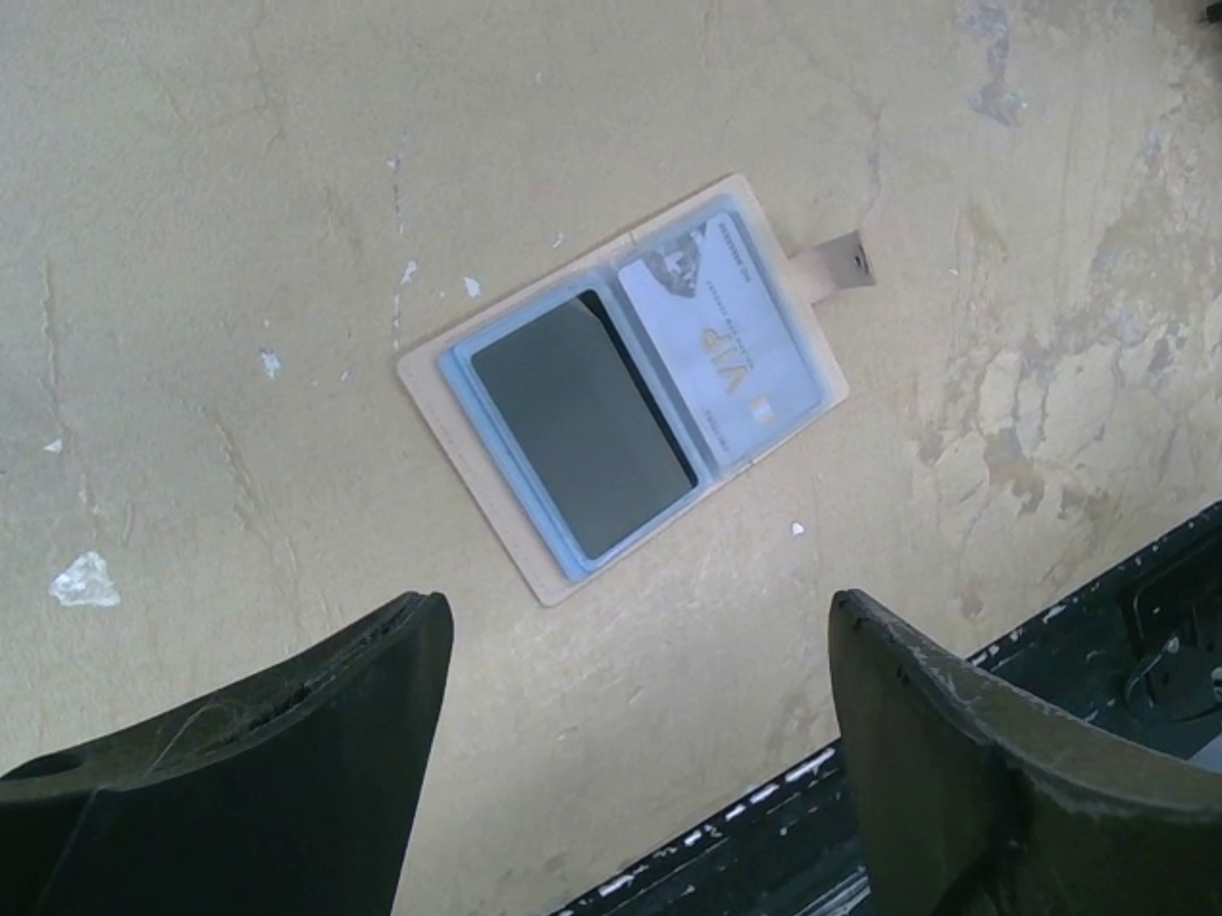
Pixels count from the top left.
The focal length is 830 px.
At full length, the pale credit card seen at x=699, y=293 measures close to 90 millimeters.
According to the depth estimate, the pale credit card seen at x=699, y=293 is 319 millimeters from the camera.
